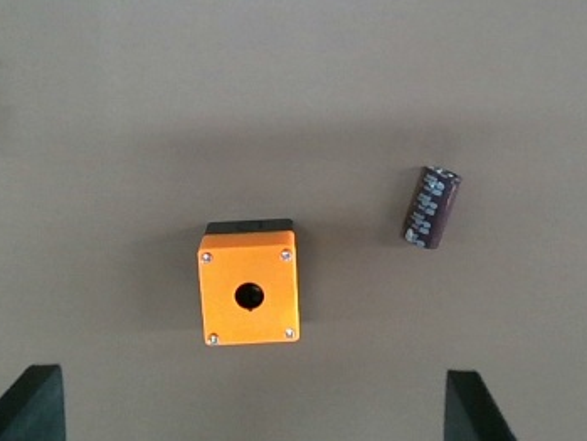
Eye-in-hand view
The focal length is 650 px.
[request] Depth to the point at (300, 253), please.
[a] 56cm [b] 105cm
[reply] [a] 56cm
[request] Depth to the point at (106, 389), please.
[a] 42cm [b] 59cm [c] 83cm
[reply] [b] 59cm
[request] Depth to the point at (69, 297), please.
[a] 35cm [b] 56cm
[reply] [b] 56cm
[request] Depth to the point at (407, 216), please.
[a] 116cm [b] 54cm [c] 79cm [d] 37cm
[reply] [b] 54cm
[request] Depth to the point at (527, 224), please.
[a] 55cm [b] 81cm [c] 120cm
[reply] [a] 55cm
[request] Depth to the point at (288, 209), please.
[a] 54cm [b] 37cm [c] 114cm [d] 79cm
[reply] [a] 54cm
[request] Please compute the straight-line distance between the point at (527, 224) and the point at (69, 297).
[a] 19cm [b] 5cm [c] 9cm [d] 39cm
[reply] [d] 39cm
